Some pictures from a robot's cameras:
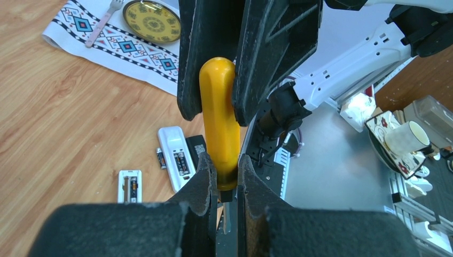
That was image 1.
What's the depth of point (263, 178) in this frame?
The distance from the camera to point (263, 178) is 20.2 inches.
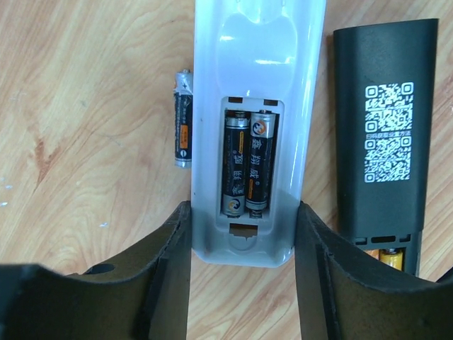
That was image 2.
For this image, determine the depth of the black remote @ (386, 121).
Measured from the camera, the black remote @ (386, 121) is 4.7 inches away.
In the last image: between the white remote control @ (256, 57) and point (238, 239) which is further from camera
Out of the white remote control @ (256, 57) and point (238, 239), the one further from the camera is point (238, 239).
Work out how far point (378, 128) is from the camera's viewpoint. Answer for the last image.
The depth of point (378, 128) is 4.7 inches.
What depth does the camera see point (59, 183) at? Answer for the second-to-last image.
The distance from the camera to point (59, 183) is 13.7 inches.
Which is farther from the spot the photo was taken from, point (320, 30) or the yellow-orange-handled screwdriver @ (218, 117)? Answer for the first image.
Between the yellow-orange-handled screwdriver @ (218, 117) and point (320, 30), the one that lies farther from the camera is point (320, 30).
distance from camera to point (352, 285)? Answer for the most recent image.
The camera's distance to point (352, 285) comes out to 2.4 inches.
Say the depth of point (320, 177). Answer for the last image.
The image puts point (320, 177) at a depth of 5.7 inches.
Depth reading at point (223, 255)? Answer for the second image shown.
Along the camera's viewing axis, point (223, 255) is 5.4 inches out.
